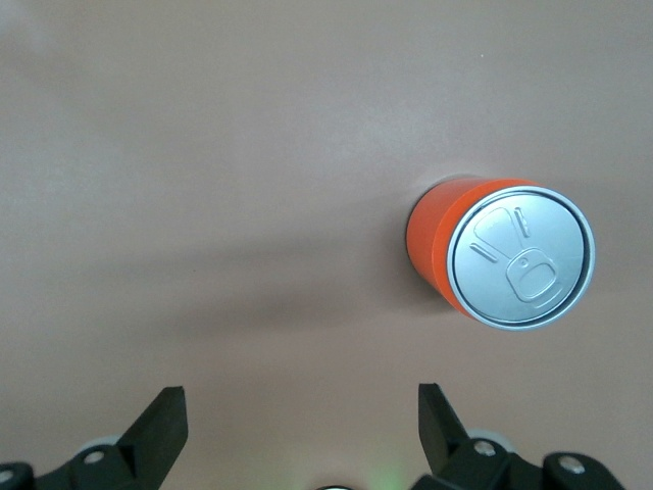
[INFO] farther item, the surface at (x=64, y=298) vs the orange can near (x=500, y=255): surface at (x=64, y=298)
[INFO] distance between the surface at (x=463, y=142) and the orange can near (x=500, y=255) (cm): 24.3
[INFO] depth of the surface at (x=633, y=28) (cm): 57.6
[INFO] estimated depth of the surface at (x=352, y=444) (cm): 70.4
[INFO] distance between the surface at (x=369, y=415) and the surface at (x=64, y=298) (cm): 56.4
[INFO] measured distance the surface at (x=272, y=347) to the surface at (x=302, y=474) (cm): 25.2
